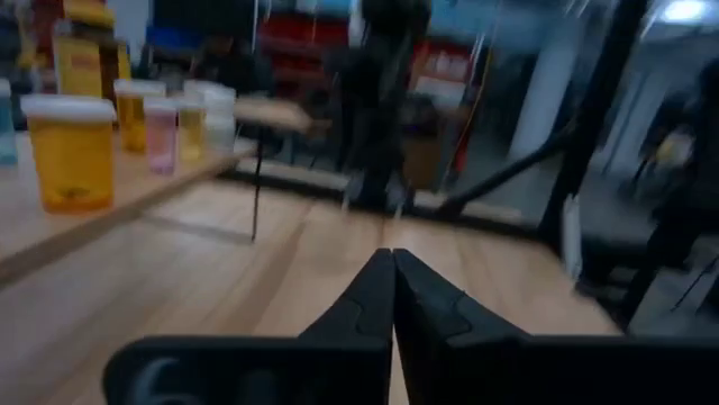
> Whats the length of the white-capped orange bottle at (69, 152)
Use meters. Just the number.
0.077
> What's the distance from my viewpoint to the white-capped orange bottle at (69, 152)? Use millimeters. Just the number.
227
